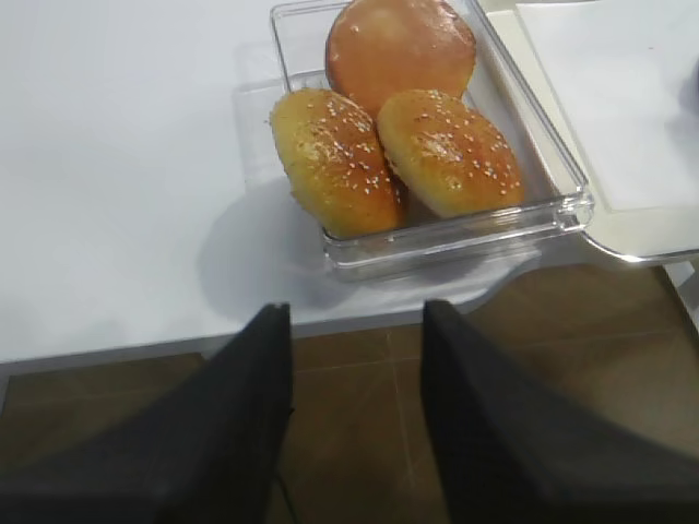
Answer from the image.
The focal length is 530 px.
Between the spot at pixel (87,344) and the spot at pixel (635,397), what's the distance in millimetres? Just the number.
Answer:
1061
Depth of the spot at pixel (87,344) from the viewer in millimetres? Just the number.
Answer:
284
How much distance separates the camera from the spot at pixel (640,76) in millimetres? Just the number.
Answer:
390
